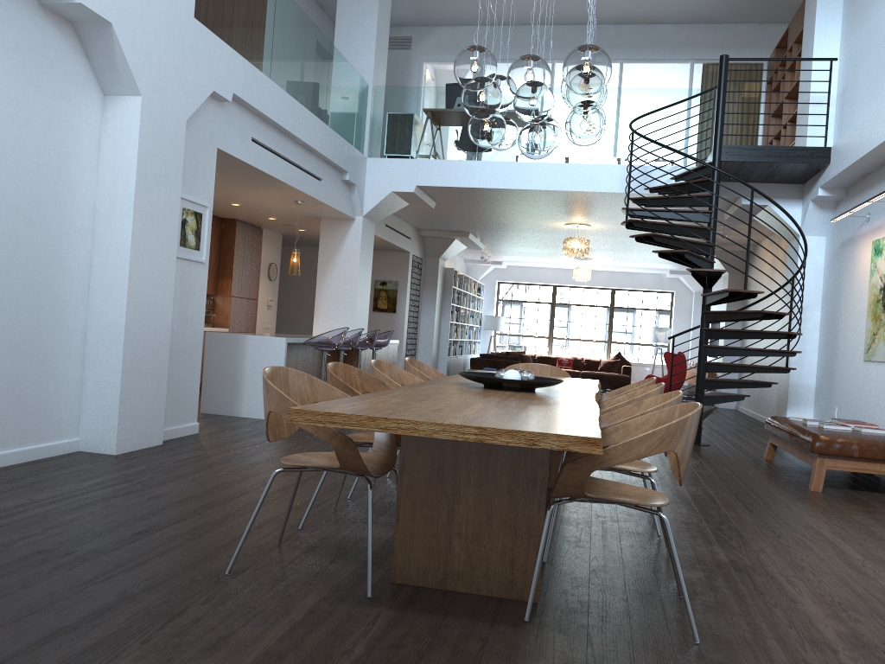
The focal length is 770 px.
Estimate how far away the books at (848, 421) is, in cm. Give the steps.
Opposite edges: (832, 419), (870, 424)
True size ≈ 36.3 cm
Size in the image = √((870 − 832)² + (424 − 419)²) = 38 px
Depth = focal length × true size / size in the image = 770 × 36.3 / 38 = 735.6 cm
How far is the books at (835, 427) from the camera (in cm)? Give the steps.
Opposite edges: (819, 425), (852, 429)
True size ≈ 29.1 cm
Size in the image = √((852 − 819)² + (429 − 425)²) = 33 px
Depth = focal length × true size / size in the image = 770 × 29.1 / 33 = 679.0 cm
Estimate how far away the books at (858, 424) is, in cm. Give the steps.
Opposite edges: (836, 422), (879, 426)
True size ≈ 39.2 cm
Size in the image = √((879 − 836)² + (426 − 422)²) = 43 px
Depth = focal length × true size / size in the image = 770 × 39.2 / 43 = 702.0 cm
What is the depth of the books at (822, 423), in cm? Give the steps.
Opposite edges: (804, 422), (838, 423)
True size ≈ 31.0 cm
Size in the image = √((838 − 804)² + (423 − 422)²) = 34 px
Depth = focal length × true size / size in the image = 770 × 31.0 / 34 = 702.1 cm
